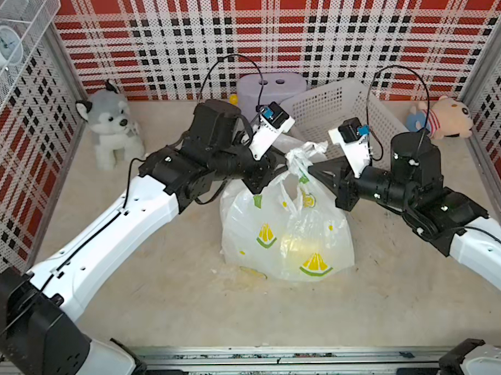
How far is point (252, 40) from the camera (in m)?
1.121
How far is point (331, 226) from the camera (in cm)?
82.7
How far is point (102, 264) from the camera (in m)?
0.447
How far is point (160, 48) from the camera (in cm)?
113.6
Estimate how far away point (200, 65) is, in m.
1.183
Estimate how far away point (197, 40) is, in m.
1.122
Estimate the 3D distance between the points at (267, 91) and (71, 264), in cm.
78.8
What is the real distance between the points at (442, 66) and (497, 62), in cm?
14.1
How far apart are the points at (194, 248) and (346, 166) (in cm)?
44.9
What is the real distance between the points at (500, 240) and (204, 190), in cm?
39.6
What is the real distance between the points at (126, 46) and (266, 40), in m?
0.392
